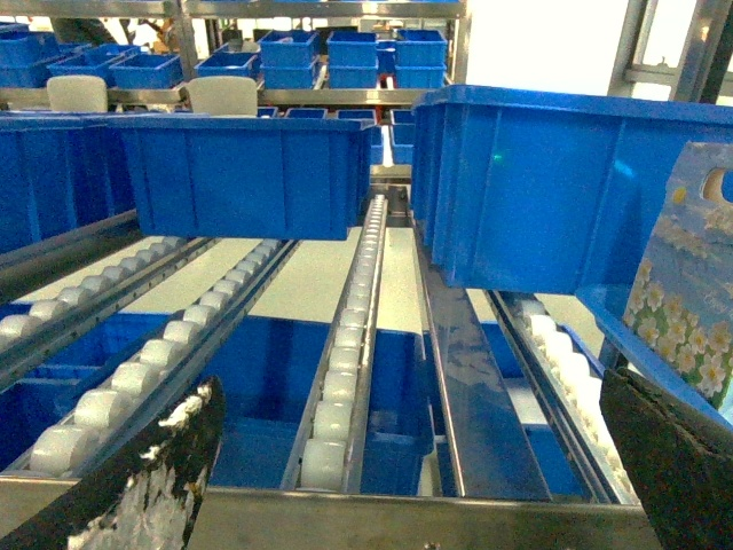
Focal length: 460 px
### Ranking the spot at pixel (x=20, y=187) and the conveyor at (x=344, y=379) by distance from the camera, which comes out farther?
spot at pixel (x=20, y=187)

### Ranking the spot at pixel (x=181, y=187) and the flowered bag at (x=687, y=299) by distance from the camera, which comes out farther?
spot at pixel (x=181, y=187)

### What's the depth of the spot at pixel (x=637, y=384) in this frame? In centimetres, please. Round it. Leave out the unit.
9

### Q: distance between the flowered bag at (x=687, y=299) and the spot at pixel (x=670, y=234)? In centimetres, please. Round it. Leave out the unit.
5

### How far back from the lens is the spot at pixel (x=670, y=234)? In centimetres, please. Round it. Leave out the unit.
31

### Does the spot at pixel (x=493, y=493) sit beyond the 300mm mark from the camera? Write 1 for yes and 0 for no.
0

